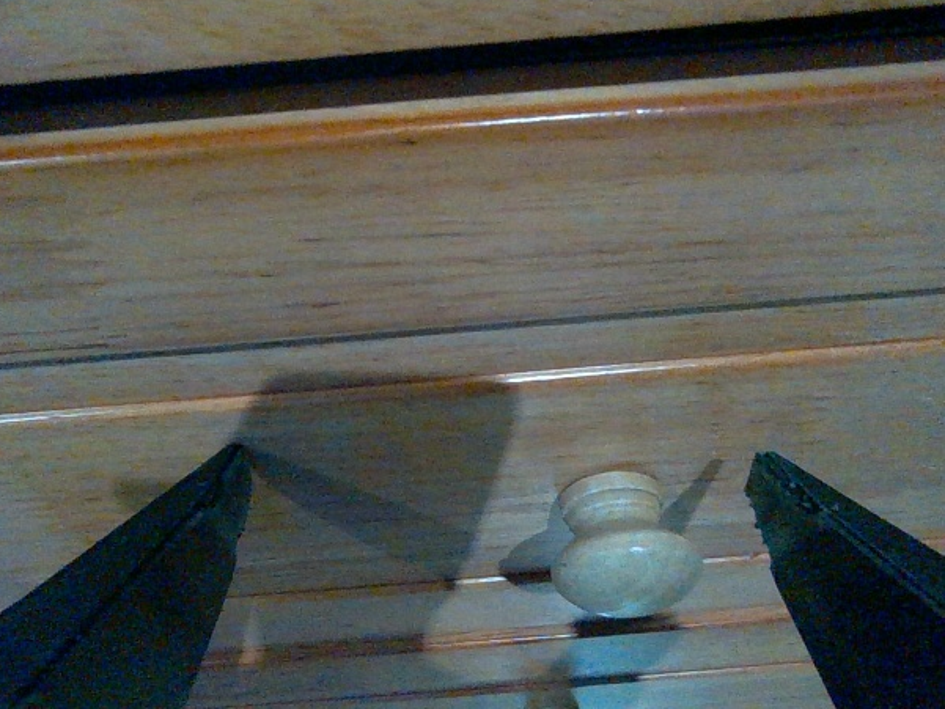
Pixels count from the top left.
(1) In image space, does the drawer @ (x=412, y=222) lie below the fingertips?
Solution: No
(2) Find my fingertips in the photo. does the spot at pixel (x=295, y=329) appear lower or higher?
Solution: Higher
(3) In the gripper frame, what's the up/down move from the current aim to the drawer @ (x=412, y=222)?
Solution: 1.8 inches up
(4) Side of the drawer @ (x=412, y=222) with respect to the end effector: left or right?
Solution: Left
